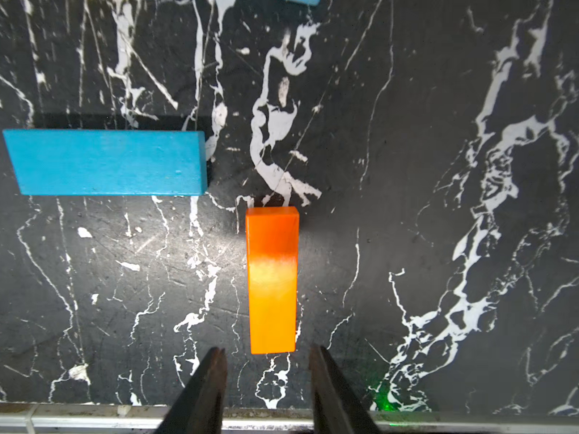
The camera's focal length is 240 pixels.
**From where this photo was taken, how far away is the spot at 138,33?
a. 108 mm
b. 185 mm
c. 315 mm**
a

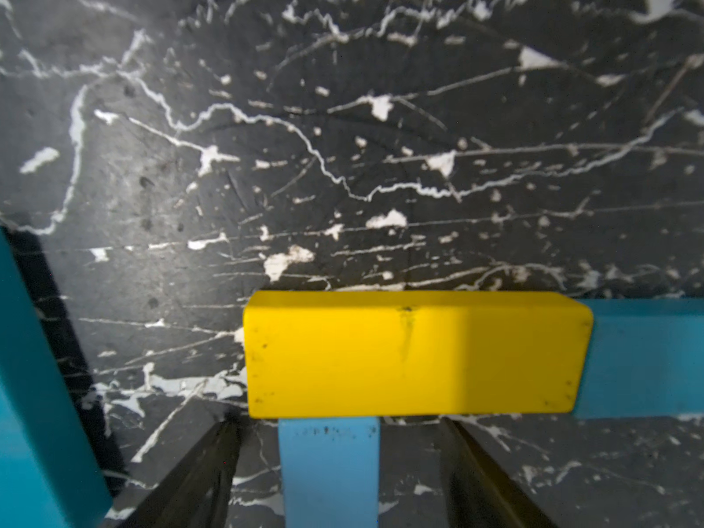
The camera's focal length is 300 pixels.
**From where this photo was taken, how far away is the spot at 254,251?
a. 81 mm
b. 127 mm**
a

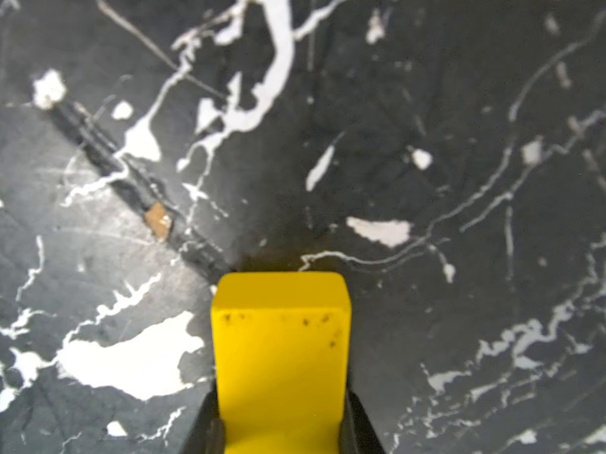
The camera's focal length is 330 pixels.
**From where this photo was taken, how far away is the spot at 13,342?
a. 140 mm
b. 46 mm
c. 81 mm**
c

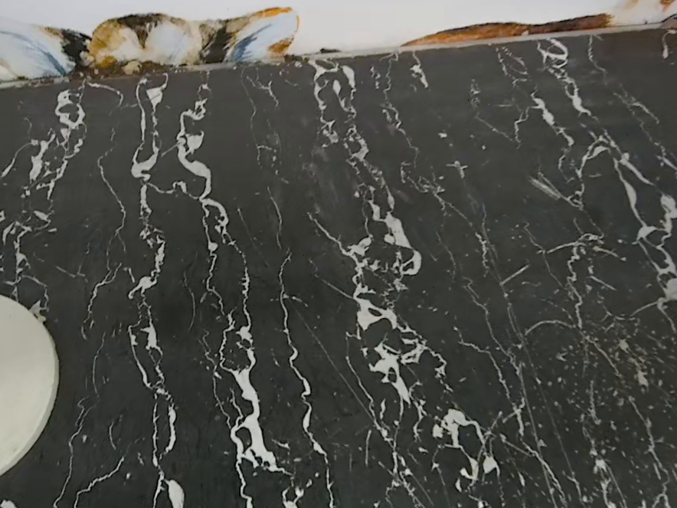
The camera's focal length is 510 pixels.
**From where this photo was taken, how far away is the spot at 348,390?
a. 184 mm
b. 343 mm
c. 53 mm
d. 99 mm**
b

